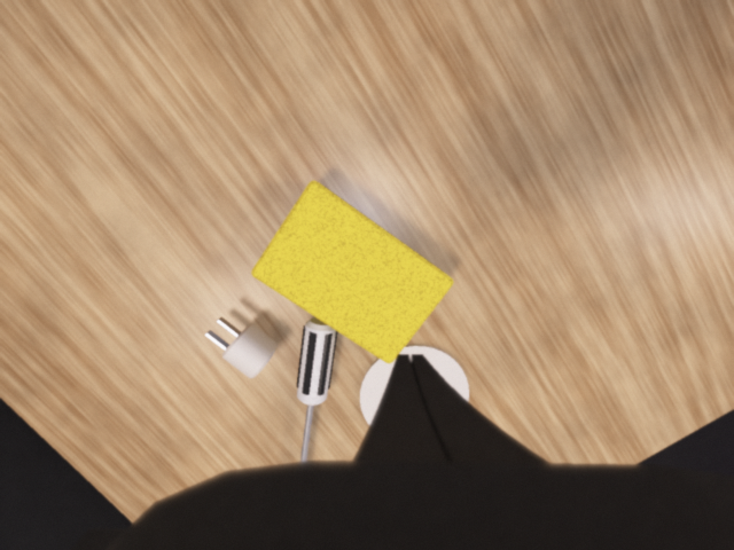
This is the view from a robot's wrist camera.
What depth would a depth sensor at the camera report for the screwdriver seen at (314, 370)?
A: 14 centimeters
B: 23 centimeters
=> B: 23 centimeters
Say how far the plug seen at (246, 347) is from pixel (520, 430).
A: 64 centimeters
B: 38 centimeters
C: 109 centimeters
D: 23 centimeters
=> D: 23 centimeters
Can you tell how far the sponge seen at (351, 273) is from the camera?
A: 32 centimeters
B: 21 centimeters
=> B: 21 centimeters
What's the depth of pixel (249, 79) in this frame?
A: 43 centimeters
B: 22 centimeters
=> B: 22 centimeters
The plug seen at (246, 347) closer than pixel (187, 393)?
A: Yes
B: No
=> A: Yes
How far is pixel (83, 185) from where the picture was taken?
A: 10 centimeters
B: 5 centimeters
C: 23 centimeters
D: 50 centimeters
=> C: 23 centimeters
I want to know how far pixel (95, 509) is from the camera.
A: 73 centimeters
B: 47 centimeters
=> B: 47 centimeters
